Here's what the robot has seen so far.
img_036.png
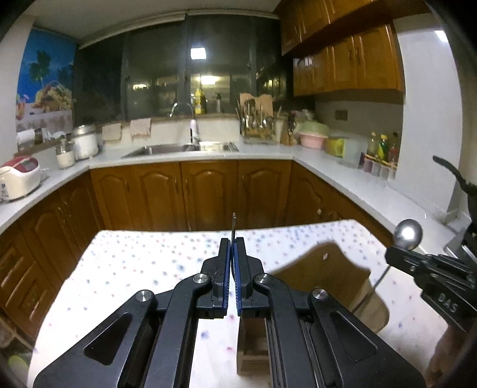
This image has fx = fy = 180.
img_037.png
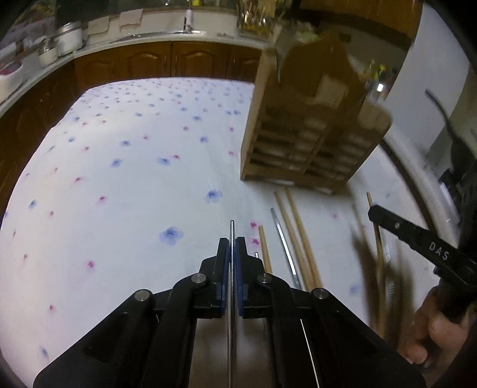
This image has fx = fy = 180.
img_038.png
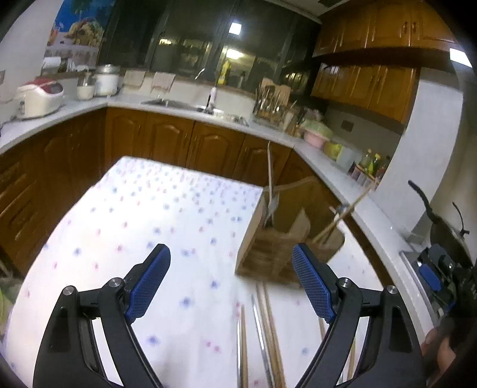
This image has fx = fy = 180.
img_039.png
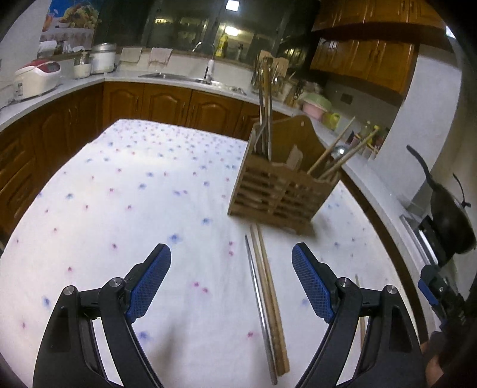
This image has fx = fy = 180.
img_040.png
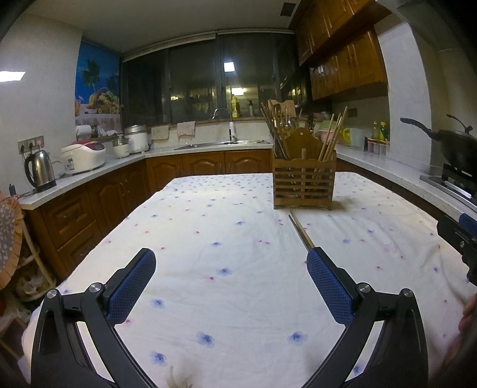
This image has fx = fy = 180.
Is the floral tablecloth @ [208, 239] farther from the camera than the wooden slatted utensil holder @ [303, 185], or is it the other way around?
the wooden slatted utensil holder
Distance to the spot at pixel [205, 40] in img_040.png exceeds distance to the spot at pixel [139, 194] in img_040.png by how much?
0.250 m
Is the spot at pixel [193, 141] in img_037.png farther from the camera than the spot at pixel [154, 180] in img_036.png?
no
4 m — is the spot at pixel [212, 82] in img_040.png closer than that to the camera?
yes
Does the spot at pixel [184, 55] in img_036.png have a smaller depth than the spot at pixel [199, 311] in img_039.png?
no
